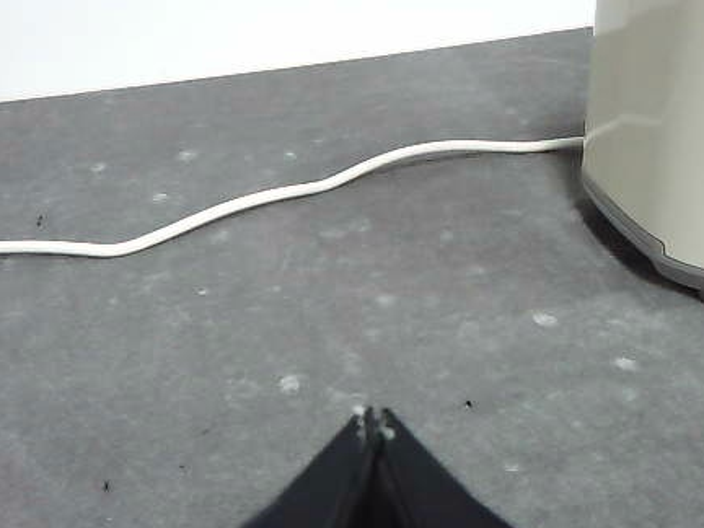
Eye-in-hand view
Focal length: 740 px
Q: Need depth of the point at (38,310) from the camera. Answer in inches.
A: approximately 15.7 inches
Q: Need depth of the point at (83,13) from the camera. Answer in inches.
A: approximately 27.5 inches
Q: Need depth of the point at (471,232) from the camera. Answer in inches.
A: approximately 16.9 inches
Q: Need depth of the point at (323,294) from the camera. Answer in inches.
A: approximately 15.2 inches
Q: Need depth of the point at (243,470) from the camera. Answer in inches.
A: approximately 11.3 inches
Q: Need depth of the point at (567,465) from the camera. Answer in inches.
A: approximately 10.7 inches
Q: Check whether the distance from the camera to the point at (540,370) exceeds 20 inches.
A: no
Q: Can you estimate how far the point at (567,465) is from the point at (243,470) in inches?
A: approximately 4.9 inches
